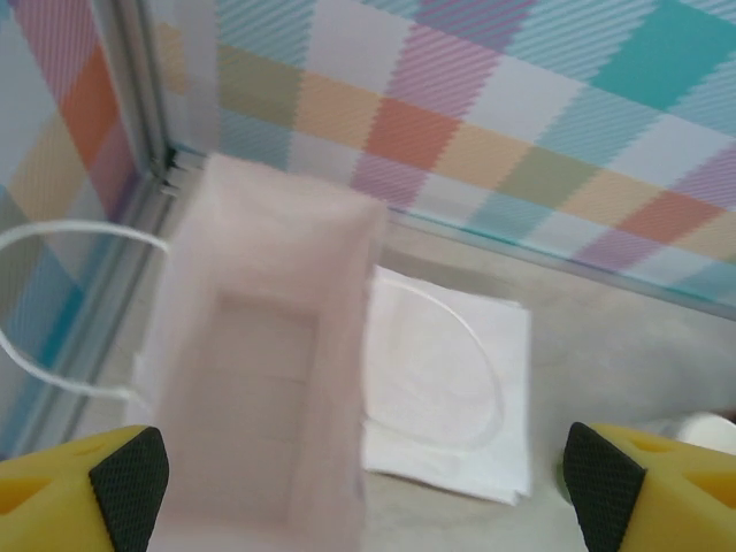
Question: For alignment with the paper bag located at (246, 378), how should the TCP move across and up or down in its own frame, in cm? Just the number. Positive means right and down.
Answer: [-12.2, 23.4]

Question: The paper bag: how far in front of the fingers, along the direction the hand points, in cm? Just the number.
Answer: 31.5

